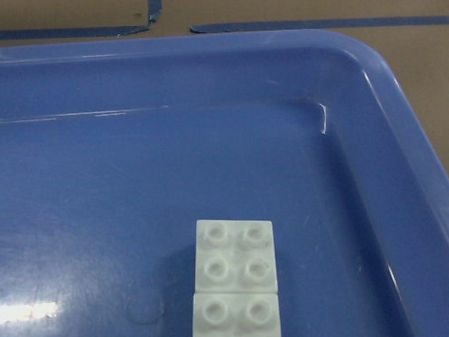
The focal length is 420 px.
Operator: The tray at pixel (73, 162) needs to end up where the block at pixel (234, 249) is; how far left/right, up/down and forward/back should it go by the camera's axes?
Robot: 80 millimeters right, 41 millimeters down and 48 millimeters back
Operator: Can you confirm whether the block at pixel (234, 249) is narrower than 50 millimeters?
Robot: yes
